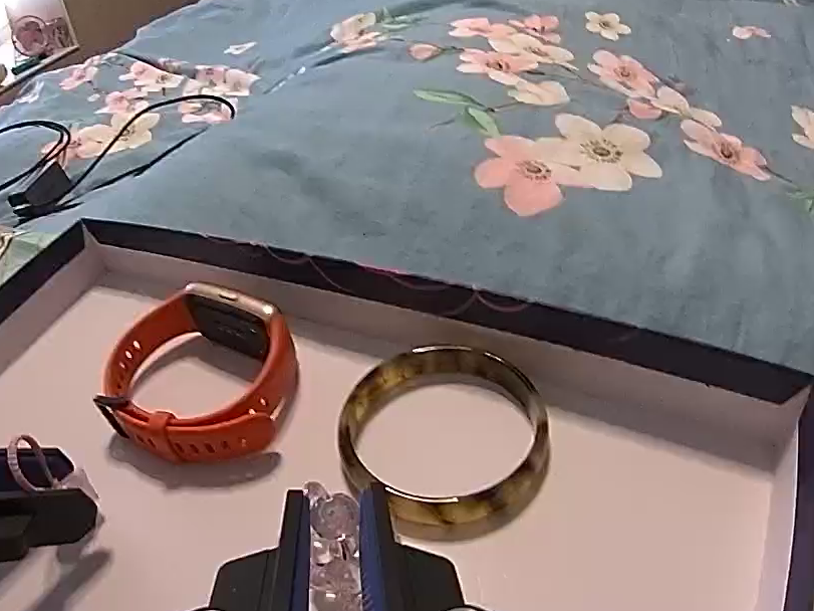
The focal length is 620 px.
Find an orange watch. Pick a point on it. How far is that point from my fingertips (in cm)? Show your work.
Where the fingertips would meet: at (335, 527), depth ~ 12.9 cm
Orange watch: at (234, 321), depth ~ 21.0 cm
Forward = object depth - fingertip depth = 21.0 - 12.9 = 8.1 cm
Right of the fingertips ~ -3.4 cm
Down from the fingertips ~ -4.9 cm
Total distance = sqrt(forward**2 + right**2 + down**2) = sqrt(8.1**2 + (-3.4)**2 + (-4.9)**2) = 10.1 cm
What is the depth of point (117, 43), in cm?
223.1
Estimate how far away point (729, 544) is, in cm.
13.7
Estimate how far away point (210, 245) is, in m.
0.23
